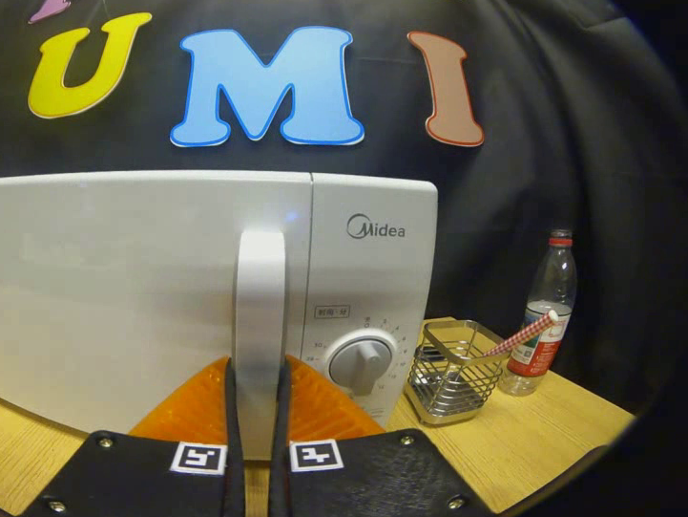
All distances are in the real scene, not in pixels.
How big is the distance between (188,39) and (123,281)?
57.0 centimetres

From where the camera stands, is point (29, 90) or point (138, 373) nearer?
point (138, 373)

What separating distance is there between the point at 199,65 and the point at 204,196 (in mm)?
477

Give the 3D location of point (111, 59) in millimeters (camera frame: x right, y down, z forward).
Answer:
(-415, -448, 354)

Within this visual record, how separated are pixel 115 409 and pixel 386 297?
181 mm

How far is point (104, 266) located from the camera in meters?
0.119

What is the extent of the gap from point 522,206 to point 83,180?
68.9cm

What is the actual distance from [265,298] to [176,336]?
0.062 metres

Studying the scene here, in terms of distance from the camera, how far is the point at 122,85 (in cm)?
37.4

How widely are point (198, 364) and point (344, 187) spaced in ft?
0.411

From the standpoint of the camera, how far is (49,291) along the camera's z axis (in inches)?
4.38

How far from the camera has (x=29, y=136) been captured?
331 millimetres

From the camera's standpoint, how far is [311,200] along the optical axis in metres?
0.142

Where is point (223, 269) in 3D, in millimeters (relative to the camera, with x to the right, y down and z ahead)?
(-54, 7, 135)

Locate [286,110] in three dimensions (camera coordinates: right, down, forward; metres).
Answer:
(-0.079, -0.273, 0.446)

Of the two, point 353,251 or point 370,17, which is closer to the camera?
point 353,251

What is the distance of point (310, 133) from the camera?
460mm

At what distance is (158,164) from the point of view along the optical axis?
420 millimetres

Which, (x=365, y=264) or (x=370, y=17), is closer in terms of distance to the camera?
(x=365, y=264)

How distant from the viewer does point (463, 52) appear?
498mm

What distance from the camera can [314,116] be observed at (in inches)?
17.95
